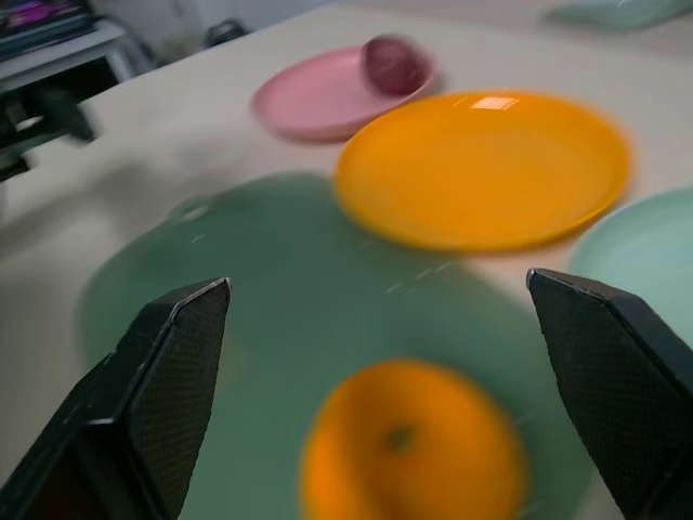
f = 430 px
Along the camera's viewing axis, the spot at (400, 166) is 0.337 m out.
From the viewpoint of this photo, the spot at (512, 195) is 0.280 m away.
The distance from the camera to the spot at (449, 245) comes out to 0.250 m.
